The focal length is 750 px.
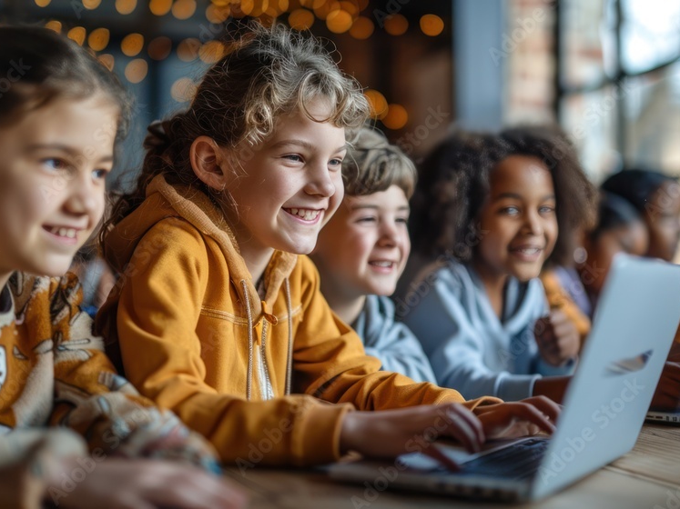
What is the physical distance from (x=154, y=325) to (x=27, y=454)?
0.85 ft

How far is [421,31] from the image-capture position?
372 centimetres

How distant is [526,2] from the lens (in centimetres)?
312

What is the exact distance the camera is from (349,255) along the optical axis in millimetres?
1253

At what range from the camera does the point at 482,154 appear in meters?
1.53

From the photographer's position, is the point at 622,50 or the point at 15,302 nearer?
the point at 15,302

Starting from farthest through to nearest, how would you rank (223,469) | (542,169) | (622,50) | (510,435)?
(622,50), (542,169), (510,435), (223,469)

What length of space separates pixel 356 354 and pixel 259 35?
18.6 inches

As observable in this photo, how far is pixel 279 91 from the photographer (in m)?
0.95

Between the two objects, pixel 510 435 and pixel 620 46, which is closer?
pixel 510 435

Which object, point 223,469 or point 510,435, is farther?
point 510,435

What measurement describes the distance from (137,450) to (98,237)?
452 millimetres

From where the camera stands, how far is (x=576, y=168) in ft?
5.02

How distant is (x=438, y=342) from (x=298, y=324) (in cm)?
42

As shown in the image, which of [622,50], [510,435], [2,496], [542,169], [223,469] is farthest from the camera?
[622,50]

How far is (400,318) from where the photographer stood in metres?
1.49

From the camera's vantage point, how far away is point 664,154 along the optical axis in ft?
8.50

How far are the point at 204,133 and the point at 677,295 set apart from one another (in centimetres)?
62

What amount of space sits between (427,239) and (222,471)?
39.0 inches

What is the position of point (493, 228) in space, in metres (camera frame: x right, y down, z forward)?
(0.30, -0.05, 1.47)

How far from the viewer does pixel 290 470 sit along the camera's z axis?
72 centimetres

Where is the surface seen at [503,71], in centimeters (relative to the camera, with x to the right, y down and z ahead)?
(70, -78, 318)

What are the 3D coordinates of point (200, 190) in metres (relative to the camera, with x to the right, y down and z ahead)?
(-0.19, -0.09, 1.00)
